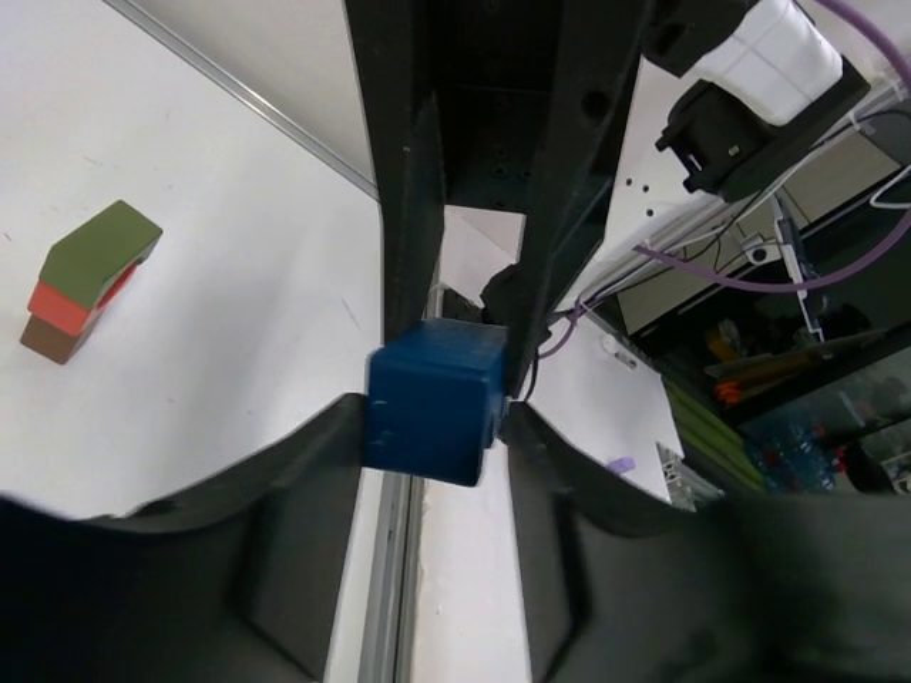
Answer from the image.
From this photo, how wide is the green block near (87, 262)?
roughly 3.3 centimeters
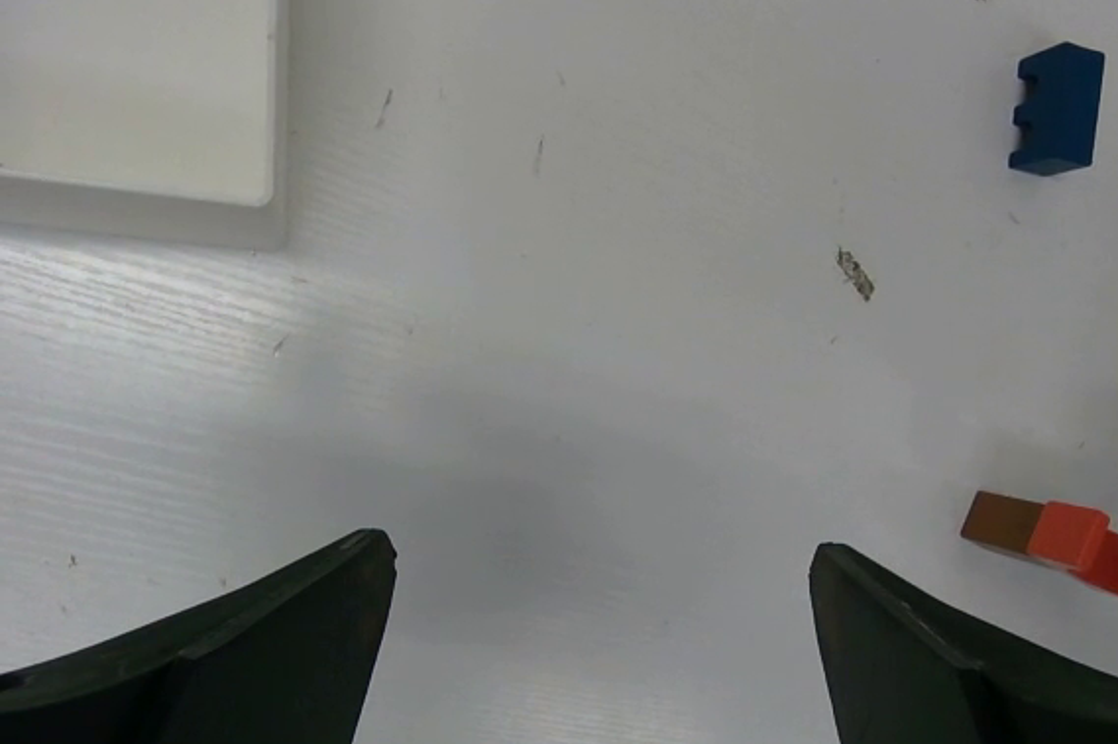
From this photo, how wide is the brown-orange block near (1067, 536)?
roughly 3.1 centimeters
